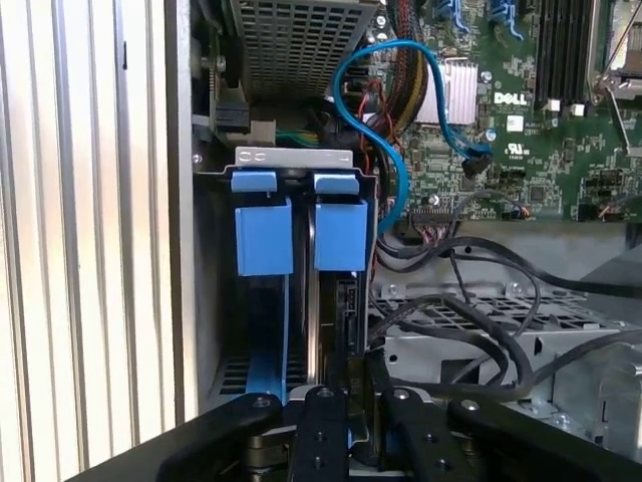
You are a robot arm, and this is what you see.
- Depth check: is the point at <314, 92> in front of the disk at <341, 234> from the camera's point of view?
A: No
B: Yes
- A: No
- How far from the camera would you say the motherboard at <522, 100> is?
A: 153 mm
B: 78 mm
C: 300 mm
- C: 300 mm
- Range to the point at <111, 348>?
A: 520 mm
B: 291 mm
C: 1663 mm
D: 930 mm
- B: 291 mm
